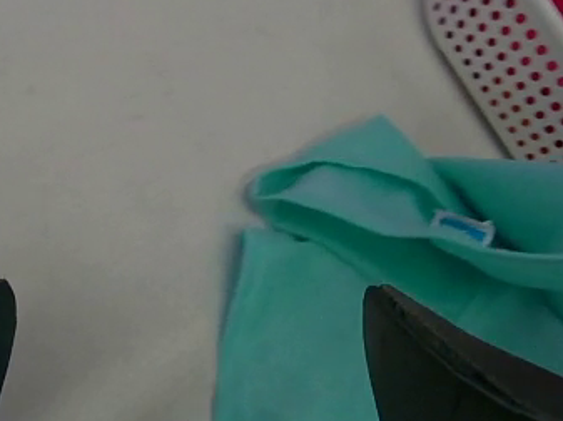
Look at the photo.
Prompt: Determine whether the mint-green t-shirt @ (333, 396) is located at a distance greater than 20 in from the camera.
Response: No.

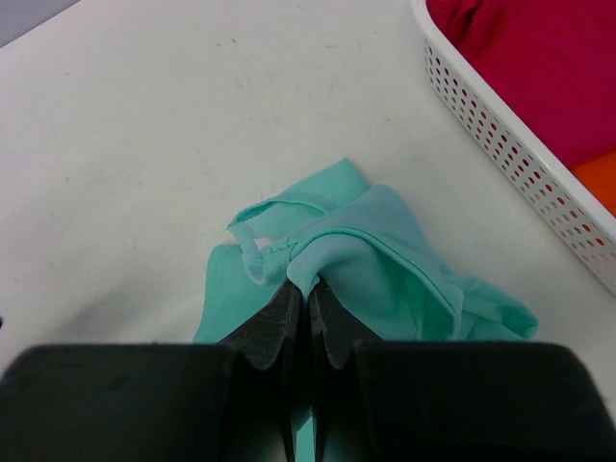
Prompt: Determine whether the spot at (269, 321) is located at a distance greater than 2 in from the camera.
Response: Yes.

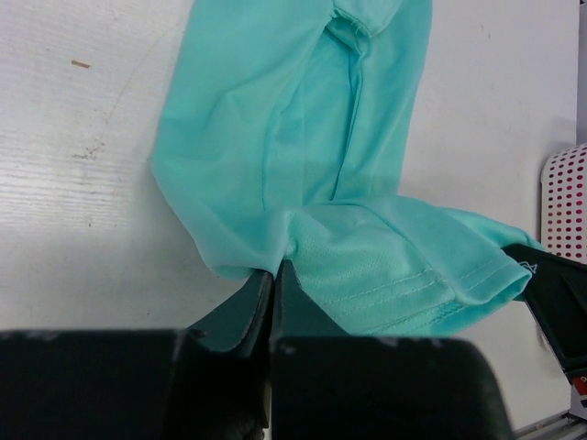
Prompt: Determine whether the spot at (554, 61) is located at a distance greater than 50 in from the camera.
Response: No.

